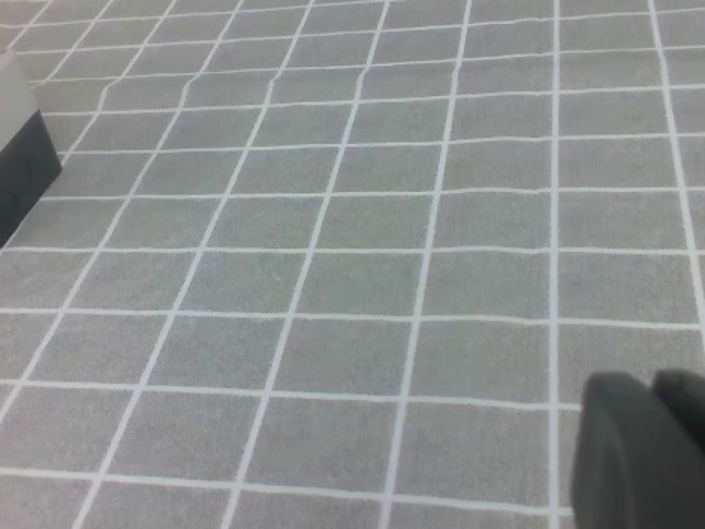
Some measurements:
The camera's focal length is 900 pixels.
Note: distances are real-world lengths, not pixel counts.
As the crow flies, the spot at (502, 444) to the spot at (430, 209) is 0.123 meters.
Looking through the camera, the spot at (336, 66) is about 0.475 meters away.
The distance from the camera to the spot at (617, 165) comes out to 0.372 meters.
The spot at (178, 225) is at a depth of 0.387 meters.
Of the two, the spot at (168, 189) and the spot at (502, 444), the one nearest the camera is the spot at (502, 444).
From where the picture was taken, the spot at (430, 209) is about 0.369 meters away.
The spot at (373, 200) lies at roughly 0.380 meters from the camera.
